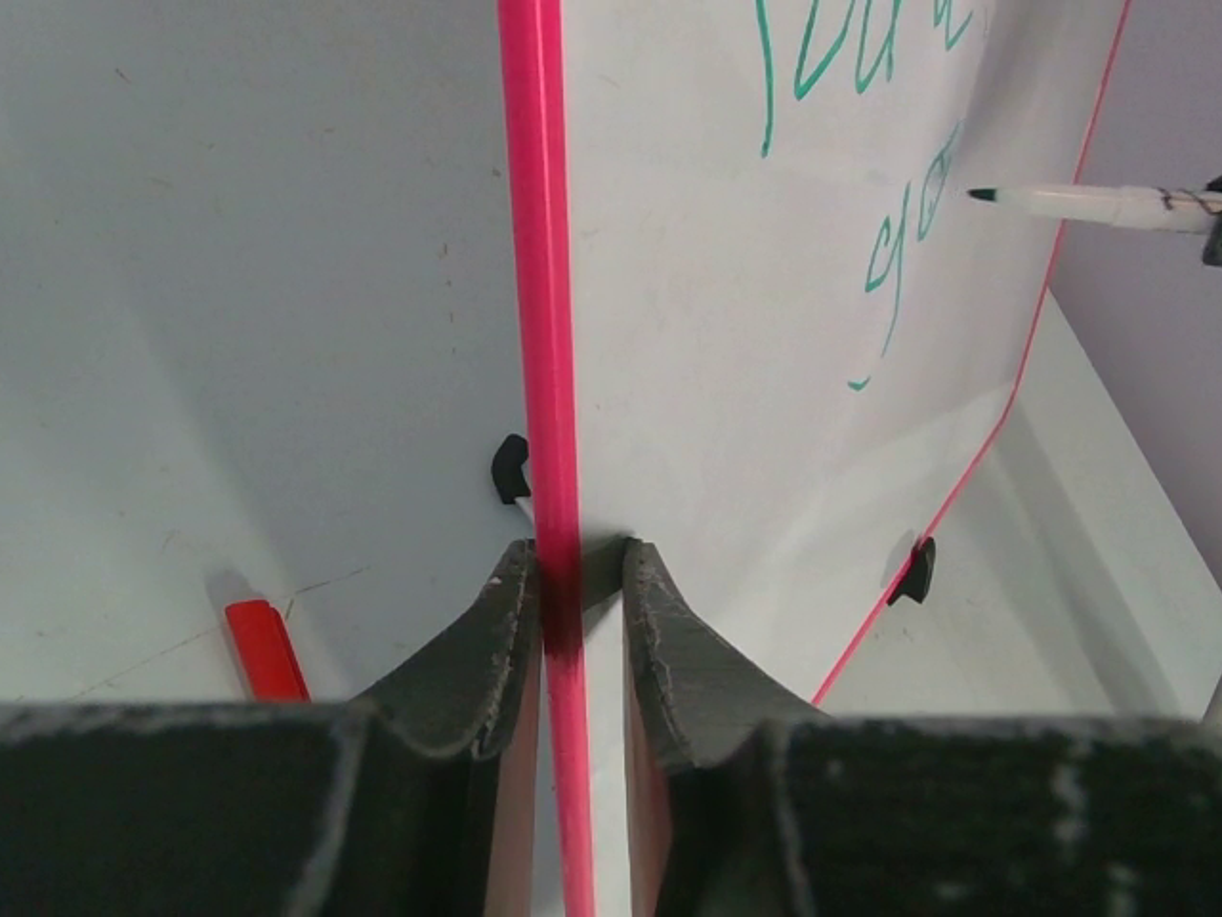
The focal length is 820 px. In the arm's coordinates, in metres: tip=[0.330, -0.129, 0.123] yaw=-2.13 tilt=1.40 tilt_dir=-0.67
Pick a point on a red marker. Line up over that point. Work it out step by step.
Red marker: pixel (266, 654)
Spot straight below the gripper: (352, 695)
Gap right in the picture ≈ -0.028 m
Gap up in the picture ≈ 0.006 m
Picture right, in the arm's axes = (cos(yaw), sin(yaw)) = (cos(-2.13), sin(-2.13)) = (-0.531, -0.848)
Picture up, in the arm's axes = (-sin(yaw), cos(yaw)) = (0.848, -0.531)
Move = gap right × picture right + gap up × picture up = -0.028 × (-0.531, -0.848) + 0.006 × (0.848, -0.531) = (0.020, 0.021) m
Target = tip + move = (0.330, -0.129) + (0.020, 0.021) = (0.350, -0.108) m
Distance to move = √(0.020² + 0.021²) = 0.029 m
Lined up before the move (within 0.02 m)? 0.029 ≥ 0.02, so no
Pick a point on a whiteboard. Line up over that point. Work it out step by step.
Whiteboard: pixel (806, 295)
Spot straight below the gripper: (352, 695)
Gap right in the picture ≈ 0.038 m
Gap up in the picture ≈ 0.060 m
Picture right, in the arm's axes = (cos(yaw), sin(yaw)) = (cos(-2.13), sin(-2.13)) = (-0.531, -0.848)
Picture up, in the arm's axes = (-sin(yaw), cos(yaw)) = (0.848, -0.531)
Move = gap right × picture right + gap up × picture up = 0.038 × (-0.531, -0.848) + 0.060 × (0.848, -0.531) = (0.031, -0.064) m
Target = tip + move = (0.330, -0.129) + (0.031, -0.064) = (0.361, -0.193) m
Distance to move = √(0.031² + (-0.064)²) = 0.071 m
Lined up before the move (within 0.02 m)? 0.071 ≥ 0.02, so no
